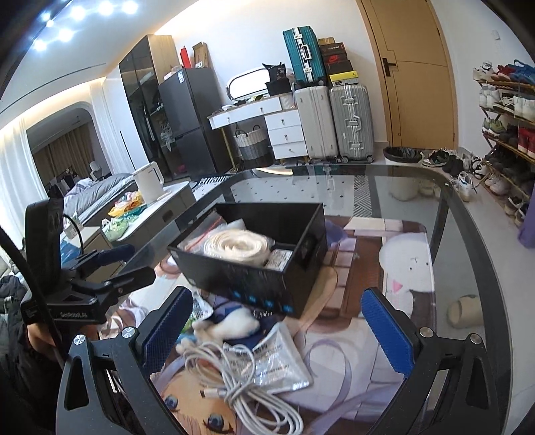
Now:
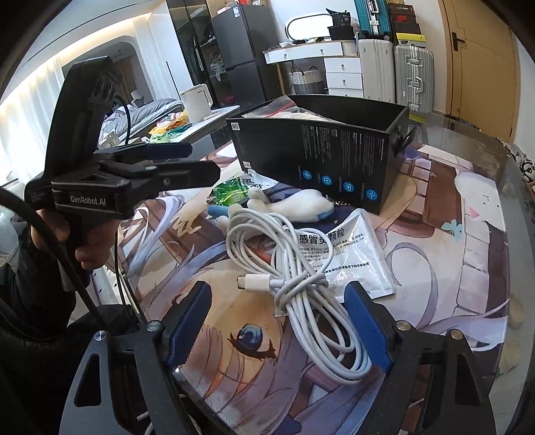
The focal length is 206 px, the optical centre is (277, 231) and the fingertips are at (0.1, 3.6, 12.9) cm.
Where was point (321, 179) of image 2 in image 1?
[248, 298]
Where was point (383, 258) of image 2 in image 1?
[300, 359]
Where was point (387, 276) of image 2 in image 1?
[303, 373]
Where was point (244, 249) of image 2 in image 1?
[198, 367]
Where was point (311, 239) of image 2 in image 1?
[243, 354]
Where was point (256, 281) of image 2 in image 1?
[210, 393]
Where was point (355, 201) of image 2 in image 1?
[278, 312]
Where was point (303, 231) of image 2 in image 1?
[237, 348]
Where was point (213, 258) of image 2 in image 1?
[180, 368]
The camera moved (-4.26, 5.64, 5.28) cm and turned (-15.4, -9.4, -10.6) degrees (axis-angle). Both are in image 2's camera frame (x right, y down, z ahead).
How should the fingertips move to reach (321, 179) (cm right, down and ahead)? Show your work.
In image 1: (248, 298)
Lens distortion: too large to triangulate
Estimated depth ≈ 17.9 cm
Right of the camera ≈ 4.0 cm
Down from the camera ≈ -4.8 cm
Offset = (right, down, depth) − fingertips = (4.0, -4.8, 17.9) − (0.1, 3.6, 12.9) = (3.9, -8.4, 5.0) cm
Between the fingers? no
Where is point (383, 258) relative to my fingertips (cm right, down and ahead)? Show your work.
In image 1: (300, 359)
Lens distortion: too large to triangulate
Estimated depth ≈ 12.9 cm
Right of the camera ≈ 7.4 cm
Down from the camera ≈ 1.8 cm
Offset = (right, down, depth) − fingertips = (7.4, 1.8, 12.9) − (0.1, 3.6, 12.9) = (7.3, -1.8, 0.0) cm
Between the fingers? no
